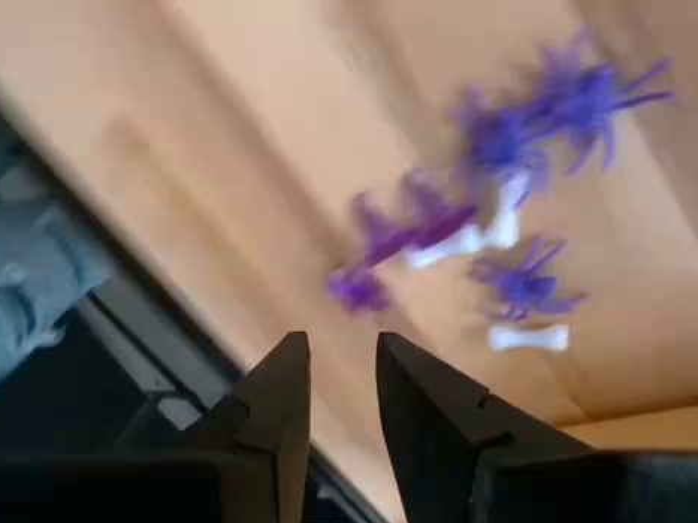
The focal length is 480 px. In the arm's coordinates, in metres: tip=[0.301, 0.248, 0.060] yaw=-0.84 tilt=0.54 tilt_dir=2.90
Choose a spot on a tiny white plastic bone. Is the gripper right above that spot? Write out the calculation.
Tiny white plastic bone: at (507, 336)
Going straight down, the gripper lands at: (419, 224)
Error right in the picture ≈ 0.034 m
Error up in the picture ≈ -0.035 m
Picture right, in the arm's axes = (cos(yaw), sin(yaw)) = (cos(-0.84), sin(-0.84)) = (0.667, -0.745)
Picture up, in the arm's axes = (-sin(yaw), cos(yaw)) = (0.745, 0.667)
Move = error right * picture right + error up * picture up = 0.034 * (0.667, -0.745) + (-0.035) * (0.745, 0.667) = (-0.003, -0.049) m
Goal = tip + move = (0.301, 0.248) + (-0.003, -0.049) = (0.298, 0.199) m
Length of the move = sqrt((-0.003)^2 + (-0.049)^2) = 0.049 m
Lined up (within 0.02 m)? 0.049 >= 0.02, so no
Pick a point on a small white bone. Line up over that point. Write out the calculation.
Small white bone: at (499, 238)
Going straight down, the gripper lands at: (419, 224)
Error right in the picture ≈ 0.024 m
Error up in the picture ≈ 0.001 m
Picture right, in the arm's axes = (cos(yaw), sin(yaw)) = (cos(-0.84), sin(-0.84)) = (0.667, -0.745)
Picture up, in the arm's axes = (-sin(yaw), cos(yaw)) = (0.745, 0.667)
Move = error right * picture right + error up * picture up = 0.024 * (0.667, -0.745) + 0.001 * (0.745, 0.667) = (0.017, -0.017) m
Goal = tip + move = (0.301, 0.248) + (0.017, -0.017) = (0.318, 0.231) m
Length of the move = sqrt(0.017^2 + (-0.017)^2) = 0.024 m
Lined up before moving (within 0.02 m)? 0.024 >= 0.02, so no
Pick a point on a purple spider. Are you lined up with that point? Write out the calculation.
Purple spider: at (523, 289)
Going straight down, the gripper lands at: (419, 224)
Error right in the picture ≈ 0.035 m
Error up in the picture ≈ -0.015 m
Picture right, in the arm's axes = (cos(yaw), sin(yaw)) = (cos(-0.84), sin(-0.84)) = (0.667, -0.745)
Picture up, in the arm's axes = (-sin(yaw), cos(yaw)) = (0.745, 0.667)
Move = error right * picture right + error up * picture up = 0.035 * (0.667, -0.745) + (-0.015) * (0.745, 0.667) = (0.012, -0.036) m
Goal = tip + move = (0.301, 0.248) + (0.012, -0.036) = (0.313, 0.212) m
Length of the move = sqrt(0.012^2 + (-0.036)^2) = 0.038 m
Lined up (within 0.02 m)? 0.038 >= 0.02, so no
